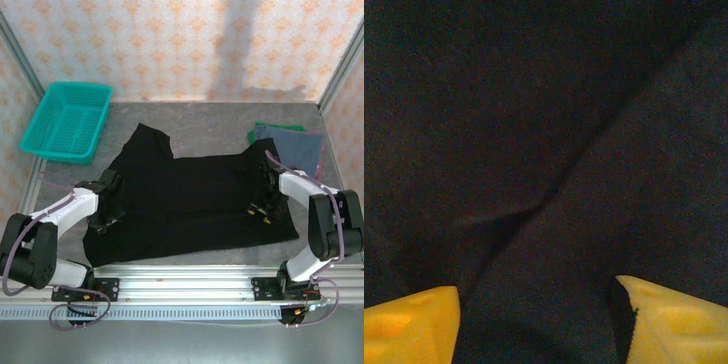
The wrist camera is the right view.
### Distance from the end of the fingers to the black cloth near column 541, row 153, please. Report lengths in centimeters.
4

